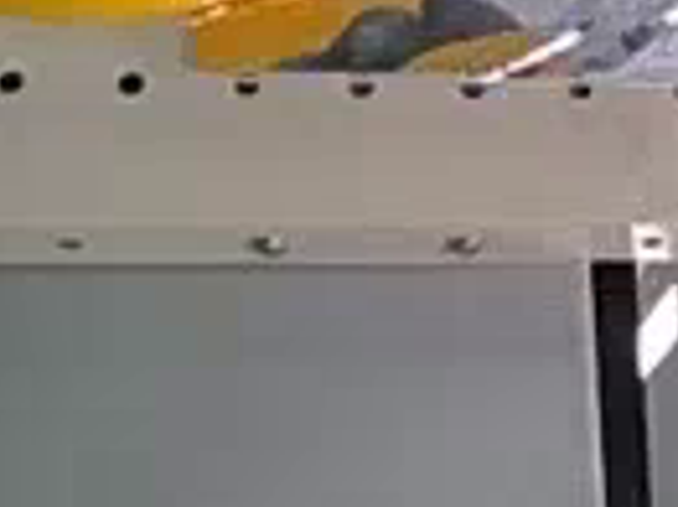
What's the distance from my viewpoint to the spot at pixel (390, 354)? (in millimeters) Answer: That's 301 millimeters.
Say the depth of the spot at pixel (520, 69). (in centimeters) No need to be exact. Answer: Roughly 21 centimeters.
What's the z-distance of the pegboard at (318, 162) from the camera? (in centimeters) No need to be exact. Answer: Depth: 29 centimeters.
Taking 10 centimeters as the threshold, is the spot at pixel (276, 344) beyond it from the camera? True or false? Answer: true
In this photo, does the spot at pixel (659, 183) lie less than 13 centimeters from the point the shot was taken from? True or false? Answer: false
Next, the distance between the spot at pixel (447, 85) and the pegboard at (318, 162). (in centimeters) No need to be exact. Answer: That's roughly 4 centimeters.
